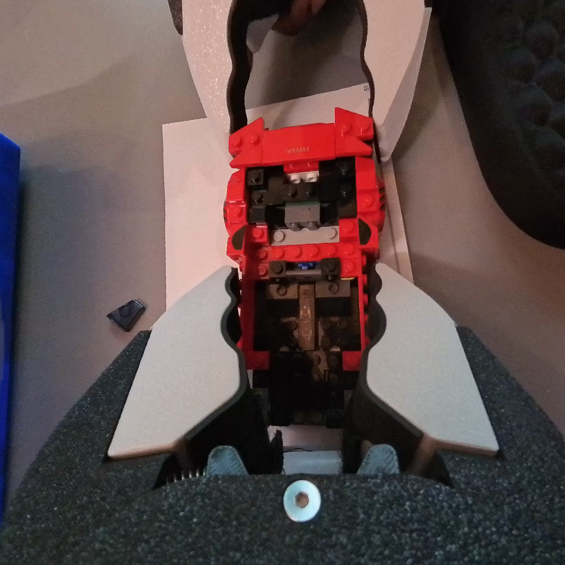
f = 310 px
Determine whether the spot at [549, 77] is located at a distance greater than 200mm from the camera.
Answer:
Nope.
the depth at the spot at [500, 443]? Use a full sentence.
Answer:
The distance from the camera to the spot at [500, 443] is 58mm.
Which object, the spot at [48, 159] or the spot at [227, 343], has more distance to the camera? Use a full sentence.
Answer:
Between the spot at [48, 159] and the spot at [227, 343], the more distant from the lens is the spot at [48, 159].
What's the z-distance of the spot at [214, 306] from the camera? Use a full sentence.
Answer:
From where the picture was taken, the spot at [214, 306] is about 103mm away.
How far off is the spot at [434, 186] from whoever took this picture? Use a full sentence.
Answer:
The depth of the spot at [434, 186] is 150mm.
